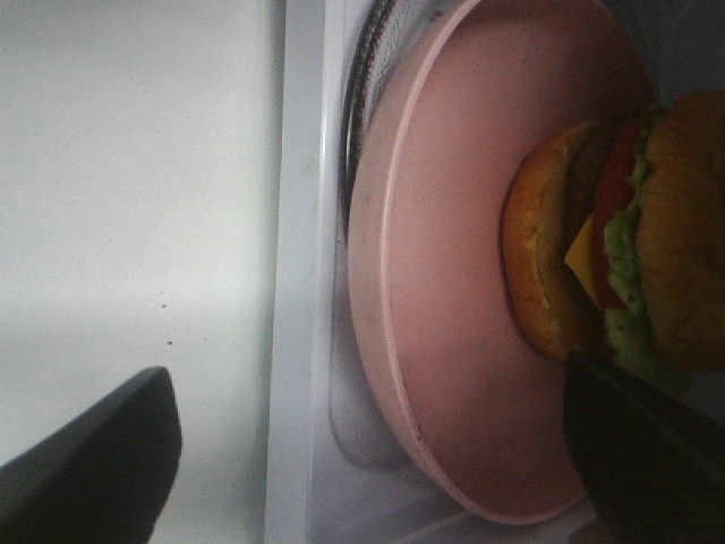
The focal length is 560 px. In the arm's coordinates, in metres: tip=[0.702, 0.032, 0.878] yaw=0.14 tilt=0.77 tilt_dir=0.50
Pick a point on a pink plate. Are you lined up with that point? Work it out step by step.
Pink plate: pixel (502, 73)
Spot straight below the gripper: (150, 314)
Gap right in the picture ≈ 0.117 m
Gap up in the picture ≈ 0.088 m
Picture right, in the arm's axes = (cos(yaw), sin(yaw)) = (cos(0.14), sin(0.14)) = (0.990, 0.140)
Picture up, in the arm's axes = (-sin(yaw), cos(yaw)) = (-0.140, 0.990)
Move = gap right × picture right + gap up × picture up = 0.117 × (0.990, 0.140) + 0.088 × (-0.140, 0.990) = (0.104, 0.103) m
Goal = tip + move = (0.702, 0.032) + (0.104, 0.103) = (0.806, 0.135) m
Length of the move = √(0.104² + 0.103²) = 0.146 m
Lined up (within 0.02 m)? 0.146 ≥ 0.02, so no
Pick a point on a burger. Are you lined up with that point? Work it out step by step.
Burger: pixel (613, 221)
Spot straight below the gripper: (150, 314)
Gap right in the picture ≈ 0.108 m
Gap up in the picture ≈ 0.033 m
Picture right, in the arm's axes = (cos(yaw), sin(yaw)) = (cos(0.14), sin(0.14)) = (0.990, 0.140)
Picture up, in the arm's axes = (-sin(yaw), cos(yaw)) = (-0.140, 0.990)
Move = gap right × picture right + gap up × picture up = 0.108 × (0.990, 0.140) + 0.033 × (-0.140, 0.990) = (0.102, 0.048) m
Goal = tip + move = (0.702, 0.032) + (0.102, 0.048) = (0.804, 0.080) m
Length of the move = √(0.102² + 0.048²) = 0.113 m
Lined up (within 0.02 m)? 0.113 ≥ 0.02, so no
